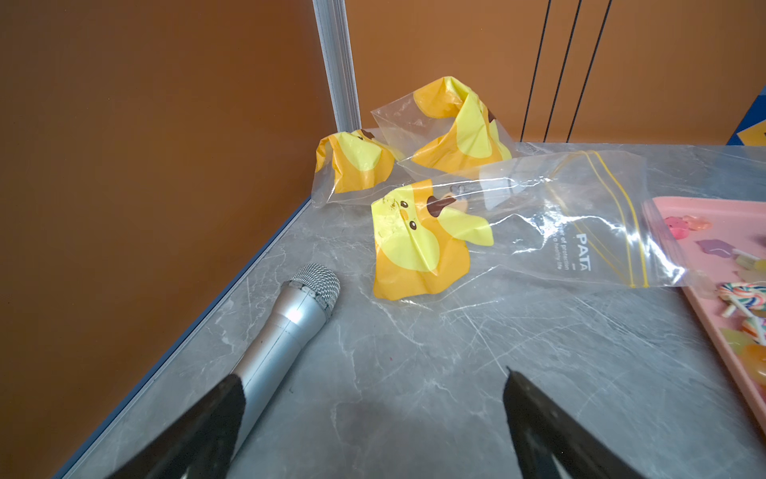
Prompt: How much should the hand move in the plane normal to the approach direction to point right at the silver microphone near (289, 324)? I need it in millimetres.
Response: left by 63 mm; down by 57 mm

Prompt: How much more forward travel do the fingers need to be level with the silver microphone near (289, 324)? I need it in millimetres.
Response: 88 mm

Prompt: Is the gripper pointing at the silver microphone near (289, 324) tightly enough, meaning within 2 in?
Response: no

